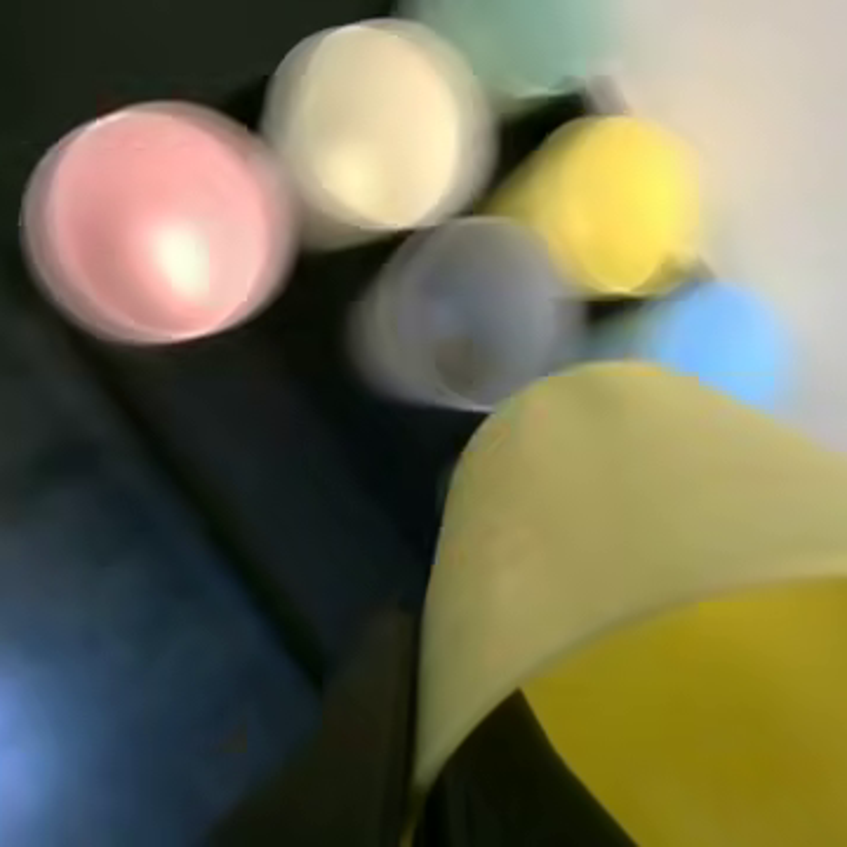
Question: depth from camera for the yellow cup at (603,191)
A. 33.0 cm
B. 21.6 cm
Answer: A

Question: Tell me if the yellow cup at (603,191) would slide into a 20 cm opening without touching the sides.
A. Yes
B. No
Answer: A

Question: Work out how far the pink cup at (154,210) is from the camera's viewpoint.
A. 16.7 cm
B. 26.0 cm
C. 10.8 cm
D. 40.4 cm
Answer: B

